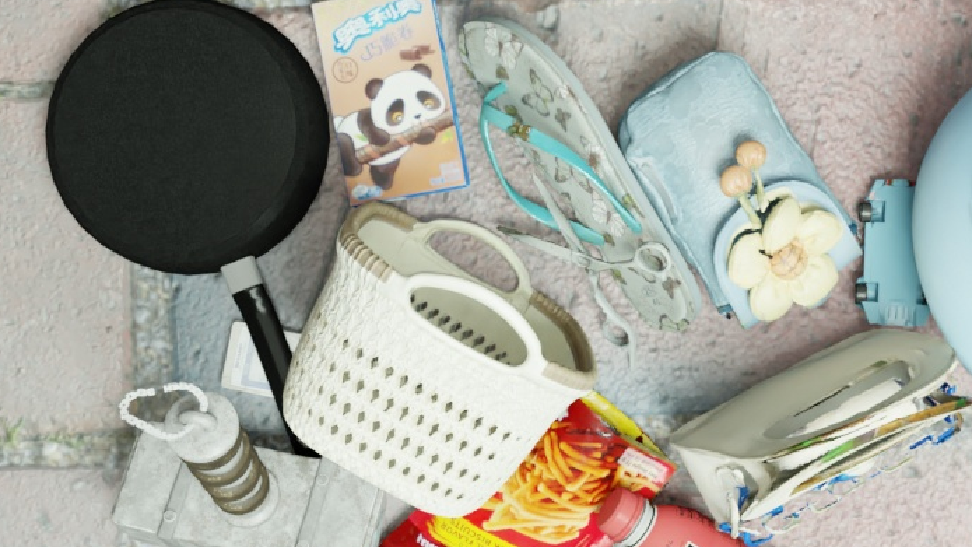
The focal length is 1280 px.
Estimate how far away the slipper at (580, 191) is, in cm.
90.5
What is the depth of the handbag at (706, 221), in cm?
89.7
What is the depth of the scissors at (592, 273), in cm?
91.7
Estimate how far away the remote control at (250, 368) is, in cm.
95.6
